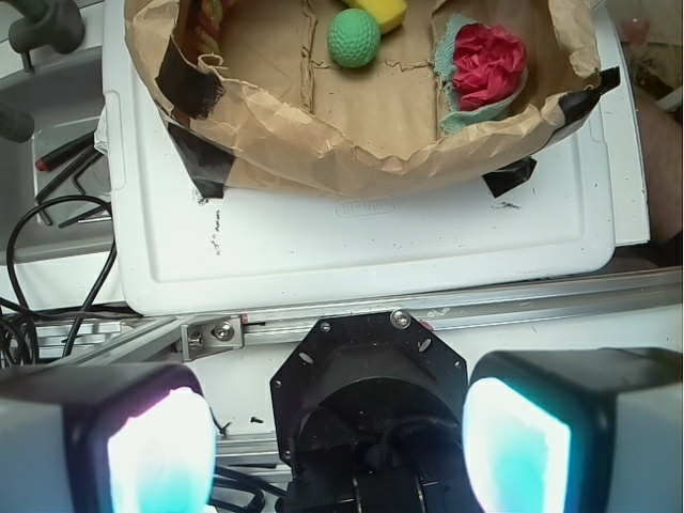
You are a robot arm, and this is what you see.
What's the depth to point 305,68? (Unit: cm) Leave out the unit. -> 29.9
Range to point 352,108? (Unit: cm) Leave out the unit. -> 30.1
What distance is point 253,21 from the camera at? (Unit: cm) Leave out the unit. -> 29.5
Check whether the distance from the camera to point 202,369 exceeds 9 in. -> Yes
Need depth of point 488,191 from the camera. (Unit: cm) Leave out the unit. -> 29.8
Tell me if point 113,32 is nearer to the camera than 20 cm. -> No
